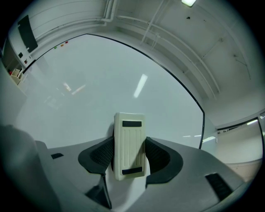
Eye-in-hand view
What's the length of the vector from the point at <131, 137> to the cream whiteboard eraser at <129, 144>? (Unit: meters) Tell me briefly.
~0.012 m
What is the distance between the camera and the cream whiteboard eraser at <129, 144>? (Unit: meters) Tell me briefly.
Estimated at 0.083 m.
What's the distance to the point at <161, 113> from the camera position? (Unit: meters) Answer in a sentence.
I'd estimate 0.158 m.
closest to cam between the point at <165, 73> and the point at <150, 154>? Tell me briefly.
the point at <150, 154>
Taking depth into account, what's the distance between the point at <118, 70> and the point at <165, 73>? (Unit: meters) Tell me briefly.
About 0.211 m apart.
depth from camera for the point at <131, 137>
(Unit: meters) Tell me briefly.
0.088 m, roughly.
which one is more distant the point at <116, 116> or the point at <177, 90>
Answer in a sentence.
The point at <177, 90> sits farther back.
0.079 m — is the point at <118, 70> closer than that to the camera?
no
